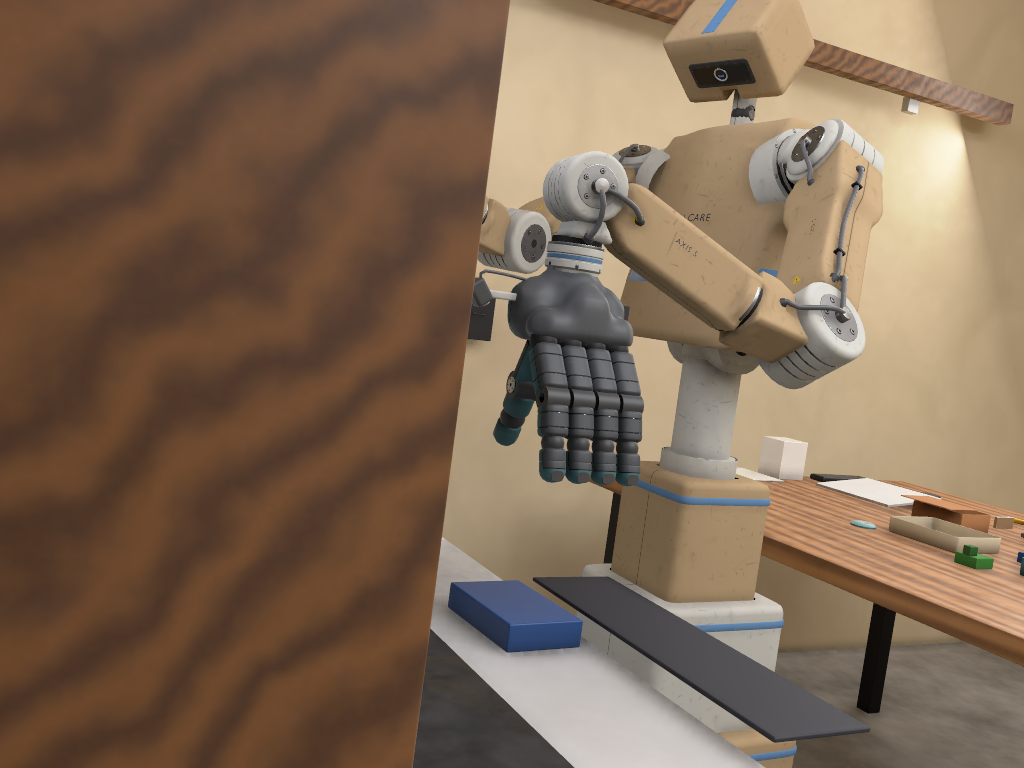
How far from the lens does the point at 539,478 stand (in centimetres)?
293.2

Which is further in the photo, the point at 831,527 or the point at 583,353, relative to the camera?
the point at 831,527

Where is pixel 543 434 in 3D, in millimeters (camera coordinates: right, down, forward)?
(30, 48, 913)

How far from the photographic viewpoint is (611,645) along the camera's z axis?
1573mm

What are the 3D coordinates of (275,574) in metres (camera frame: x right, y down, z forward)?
(-0.090, 0.072, 0.366)

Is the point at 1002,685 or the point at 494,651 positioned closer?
the point at 494,651

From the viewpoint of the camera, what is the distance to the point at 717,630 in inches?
59.37

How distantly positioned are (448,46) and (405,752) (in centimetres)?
28.5

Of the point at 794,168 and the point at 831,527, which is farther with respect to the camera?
the point at 831,527

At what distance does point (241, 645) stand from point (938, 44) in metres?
3.708

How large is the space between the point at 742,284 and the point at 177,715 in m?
0.803

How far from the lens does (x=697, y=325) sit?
145.6 cm

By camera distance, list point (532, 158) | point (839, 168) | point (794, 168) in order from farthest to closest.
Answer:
point (532, 158) > point (794, 168) > point (839, 168)

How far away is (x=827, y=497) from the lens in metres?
2.514

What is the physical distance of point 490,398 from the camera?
2.823 metres

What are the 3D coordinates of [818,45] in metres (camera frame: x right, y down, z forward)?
(0.955, -1.054, 2.997)

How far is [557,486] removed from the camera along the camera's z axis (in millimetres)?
2964

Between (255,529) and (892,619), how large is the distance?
2.993 metres

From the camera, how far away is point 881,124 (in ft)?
11.021

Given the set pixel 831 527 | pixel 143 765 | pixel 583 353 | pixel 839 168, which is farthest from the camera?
pixel 831 527

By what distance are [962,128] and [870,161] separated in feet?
8.527

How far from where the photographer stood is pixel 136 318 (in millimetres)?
332
